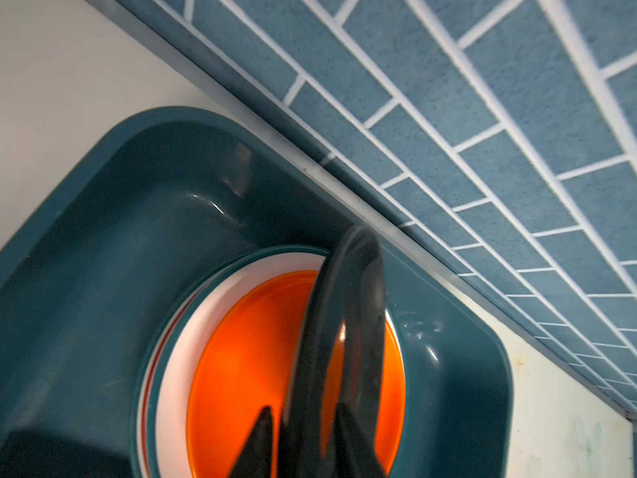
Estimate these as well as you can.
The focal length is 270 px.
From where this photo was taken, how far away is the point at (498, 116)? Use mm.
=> 191 mm
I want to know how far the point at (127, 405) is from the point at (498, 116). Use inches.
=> 11.7 in
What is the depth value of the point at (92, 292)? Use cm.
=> 15.3 cm
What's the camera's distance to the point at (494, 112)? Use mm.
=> 190 mm
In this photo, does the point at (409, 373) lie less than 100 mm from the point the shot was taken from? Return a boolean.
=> False
